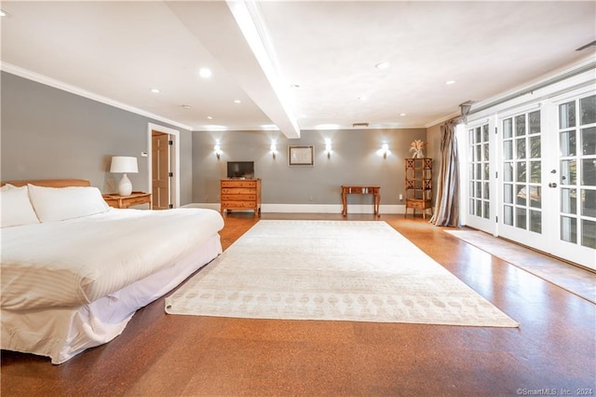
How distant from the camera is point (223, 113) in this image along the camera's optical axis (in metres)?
5.35

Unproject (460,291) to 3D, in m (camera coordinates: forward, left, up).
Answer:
(2.24, -1.42, -0.81)

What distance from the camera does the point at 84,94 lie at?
3.90 meters

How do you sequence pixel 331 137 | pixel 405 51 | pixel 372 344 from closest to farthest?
pixel 372 344 < pixel 405 51 < pixel 331 137

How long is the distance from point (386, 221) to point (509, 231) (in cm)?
218

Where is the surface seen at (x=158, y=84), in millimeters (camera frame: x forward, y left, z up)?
(3629, 1971, 1615)

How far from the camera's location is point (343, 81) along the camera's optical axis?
350 cm

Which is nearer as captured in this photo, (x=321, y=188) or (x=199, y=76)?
(x=199, y=76)

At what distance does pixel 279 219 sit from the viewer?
5910 mm

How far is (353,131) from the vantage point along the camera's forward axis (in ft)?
22.6

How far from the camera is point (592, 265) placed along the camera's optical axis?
106 inches

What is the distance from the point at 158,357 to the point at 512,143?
5.03m

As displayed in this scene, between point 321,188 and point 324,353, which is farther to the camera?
point 321,188

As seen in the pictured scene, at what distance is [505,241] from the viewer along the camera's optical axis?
154 inches

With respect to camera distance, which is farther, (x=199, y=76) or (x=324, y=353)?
(x=199, y=76)

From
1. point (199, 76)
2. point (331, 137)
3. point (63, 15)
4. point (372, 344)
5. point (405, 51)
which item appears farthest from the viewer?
point (331, 137)

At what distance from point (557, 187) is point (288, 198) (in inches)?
208

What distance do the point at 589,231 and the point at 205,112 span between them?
604 centimetres

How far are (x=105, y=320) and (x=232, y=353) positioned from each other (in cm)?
85

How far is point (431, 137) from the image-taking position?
21.0 feet

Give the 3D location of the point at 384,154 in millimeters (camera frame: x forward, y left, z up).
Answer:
(6820, -2293, 1177)

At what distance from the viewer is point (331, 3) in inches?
75.4

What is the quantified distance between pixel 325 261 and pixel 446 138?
4.00 metres
